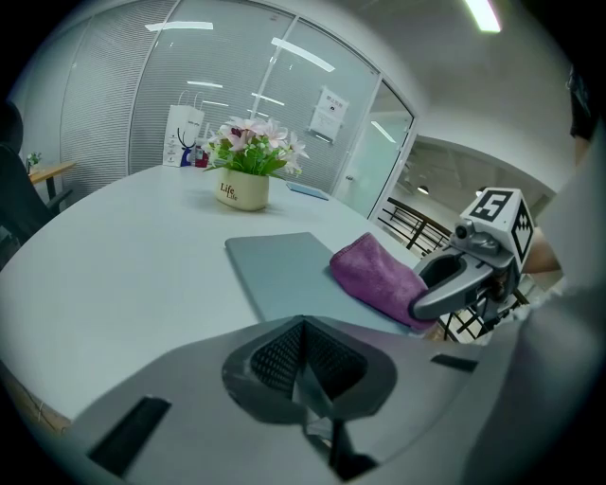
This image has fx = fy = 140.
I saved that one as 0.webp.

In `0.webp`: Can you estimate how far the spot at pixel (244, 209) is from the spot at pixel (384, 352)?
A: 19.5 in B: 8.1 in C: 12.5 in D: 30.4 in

C

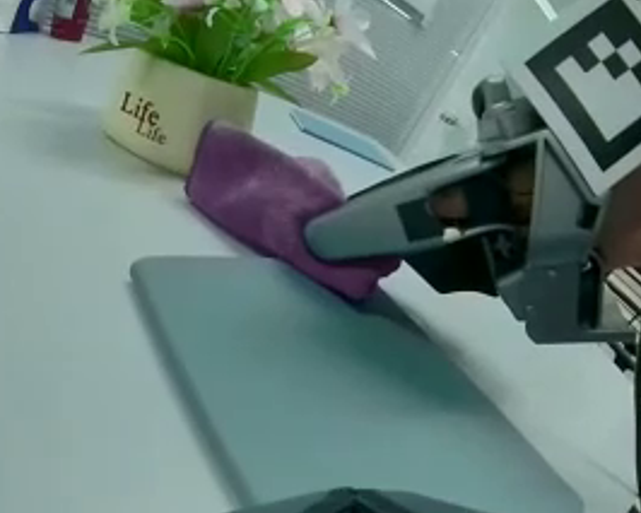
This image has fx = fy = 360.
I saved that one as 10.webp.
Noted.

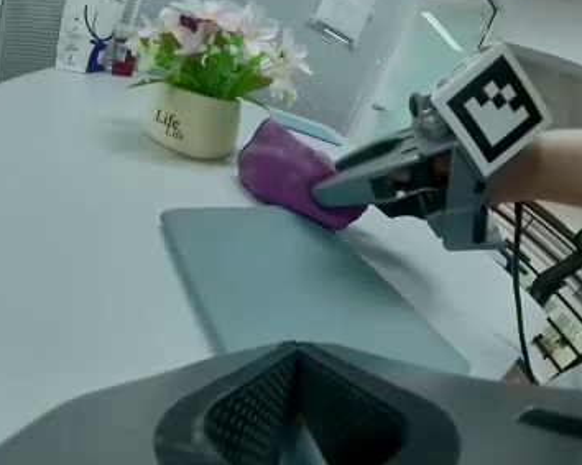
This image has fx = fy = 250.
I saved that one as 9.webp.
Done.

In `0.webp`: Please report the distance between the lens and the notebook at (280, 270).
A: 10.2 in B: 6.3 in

B

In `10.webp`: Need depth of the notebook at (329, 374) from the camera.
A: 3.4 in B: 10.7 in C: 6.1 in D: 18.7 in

C

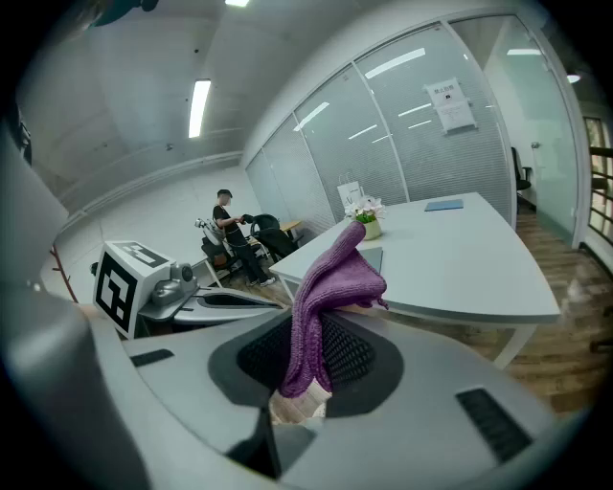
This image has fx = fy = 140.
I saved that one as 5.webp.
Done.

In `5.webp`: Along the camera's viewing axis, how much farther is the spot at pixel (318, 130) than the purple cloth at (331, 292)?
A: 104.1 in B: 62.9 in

B

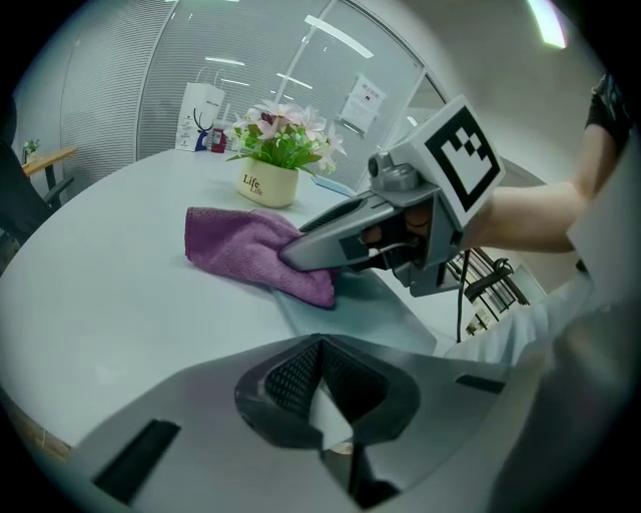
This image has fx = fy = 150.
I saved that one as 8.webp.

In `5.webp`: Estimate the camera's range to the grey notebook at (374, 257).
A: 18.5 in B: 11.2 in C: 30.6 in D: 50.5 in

A

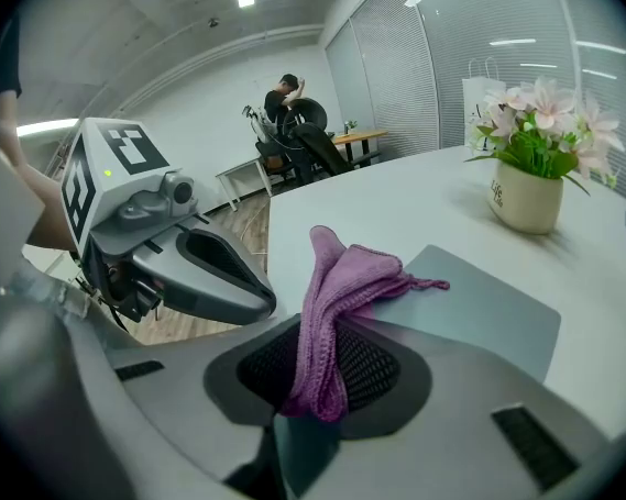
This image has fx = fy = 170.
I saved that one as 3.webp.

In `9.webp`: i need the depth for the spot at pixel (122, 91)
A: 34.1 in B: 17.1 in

B

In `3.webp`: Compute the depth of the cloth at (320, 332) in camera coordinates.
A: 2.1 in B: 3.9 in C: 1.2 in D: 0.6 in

B

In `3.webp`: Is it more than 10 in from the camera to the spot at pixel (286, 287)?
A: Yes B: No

B

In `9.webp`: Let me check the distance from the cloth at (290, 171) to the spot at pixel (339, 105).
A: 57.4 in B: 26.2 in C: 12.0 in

A

